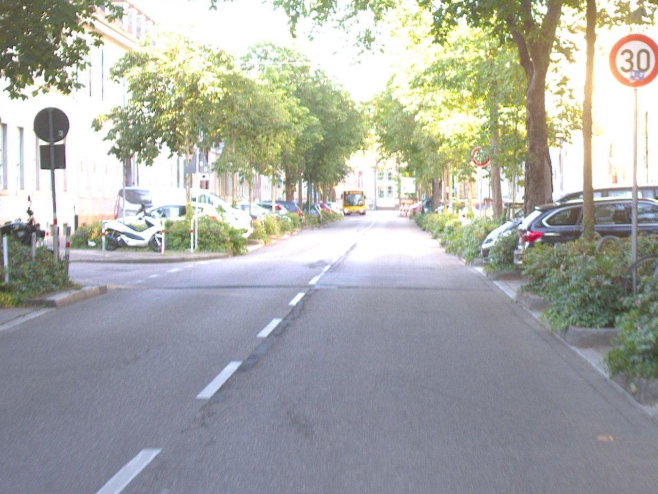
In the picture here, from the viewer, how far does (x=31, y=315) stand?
2447 centimetres

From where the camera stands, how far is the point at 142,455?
11341 millimetres

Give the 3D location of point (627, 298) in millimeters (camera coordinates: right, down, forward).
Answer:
(3143, 539, 19200)

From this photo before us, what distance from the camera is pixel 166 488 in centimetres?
995

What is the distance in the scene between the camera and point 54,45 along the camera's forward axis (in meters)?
28.2

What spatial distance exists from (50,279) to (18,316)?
12.2 ft

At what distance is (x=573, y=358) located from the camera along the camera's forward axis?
18.5 metres

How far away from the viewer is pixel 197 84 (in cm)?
5370

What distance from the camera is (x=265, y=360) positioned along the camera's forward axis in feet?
58.0

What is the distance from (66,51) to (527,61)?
17516mm

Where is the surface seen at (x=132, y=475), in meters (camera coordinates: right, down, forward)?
(-1.12, 1.29, 10.45)

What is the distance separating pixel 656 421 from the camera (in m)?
13.3

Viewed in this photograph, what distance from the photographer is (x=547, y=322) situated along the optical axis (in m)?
23.7

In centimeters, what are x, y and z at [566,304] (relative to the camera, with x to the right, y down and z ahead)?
(277, 66, 2126)
